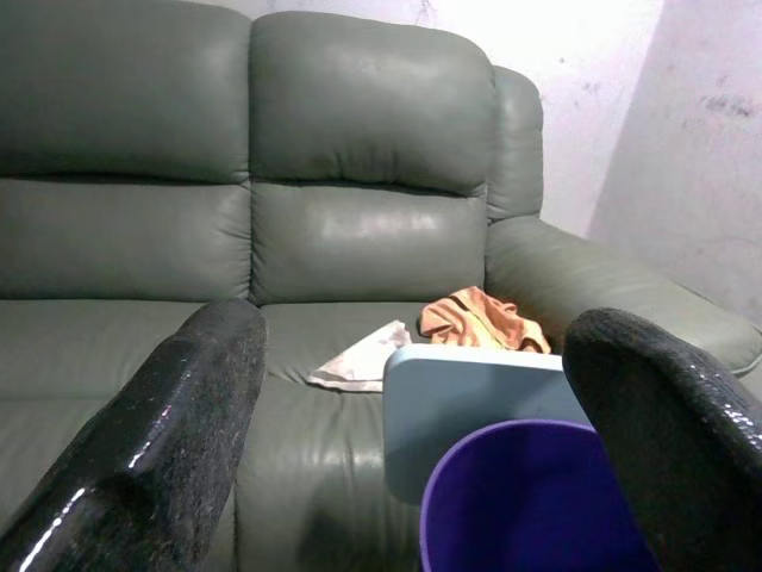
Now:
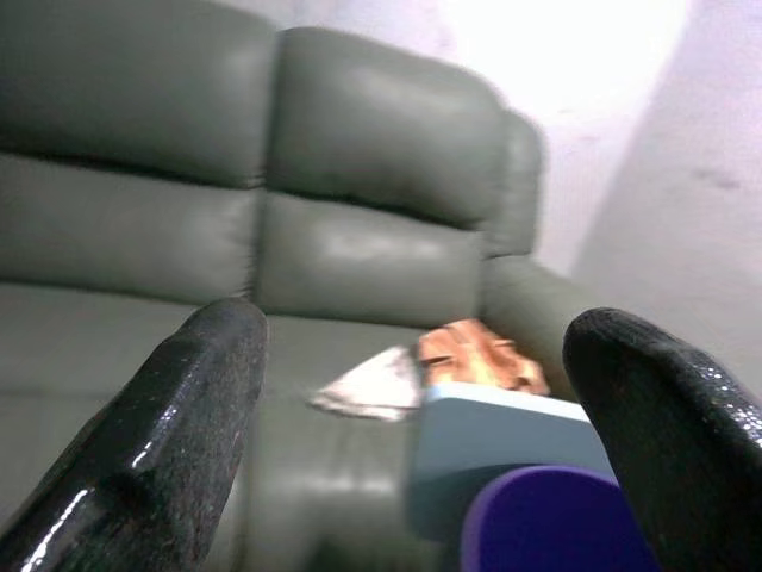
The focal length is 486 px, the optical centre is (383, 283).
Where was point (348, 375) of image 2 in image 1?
[347, 353]
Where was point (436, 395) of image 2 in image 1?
[401, 357]
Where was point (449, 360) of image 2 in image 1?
[450, 328]
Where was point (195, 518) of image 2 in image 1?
on the gripper
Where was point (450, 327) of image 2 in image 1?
[452, 296]
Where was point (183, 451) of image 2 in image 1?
on the gripper
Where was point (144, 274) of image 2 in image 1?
[146, 277]
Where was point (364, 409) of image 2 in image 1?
[364, 384]
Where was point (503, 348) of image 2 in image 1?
[505, 312]
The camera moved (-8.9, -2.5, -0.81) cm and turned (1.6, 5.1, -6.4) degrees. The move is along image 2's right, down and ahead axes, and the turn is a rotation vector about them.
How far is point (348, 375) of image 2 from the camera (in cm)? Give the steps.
Same point in image 1: (347, 353)
Lens distortion: small
With the camera's turn undone = (347, 353) rotated by (-1.6, -5.1, 6.4) degrees = (294, 361)
Parallax in x = 294 − 348 = -54 px
Pixels from centre = 294 − 383 = -89 px
Depth = (focal length × move right − pixels from centre × move ahead) ÷ parallax = (486 × (-8.9) − (-89) × (-0.81)) ÷ (-54) = (-4325.4 − 72.09) ÷ (-54) = -4397.49 ÷ (-54) = 81.4 cm
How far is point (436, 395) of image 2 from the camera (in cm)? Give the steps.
Same point in image 1: (401, 357)
Lens distortion: small
With the camera's turn undone = (401, 357) rotated by (-1.6, -5.1, 6.4) degrees = (349, 370)
Parallax in x = 349 − 436 = -87 px
Pixels from centre = 349 − 383 = -34 px
Depth = (focal length × move right − pixels from centre × move ahead) ÷ parallax = (486 × (-8.9) − (-34) × (-0.81)) ÷ (-87) = (-4325.4 − 27.54) ÷ (-87) = -4352.94 ÷ (-87) = 50.0 cm
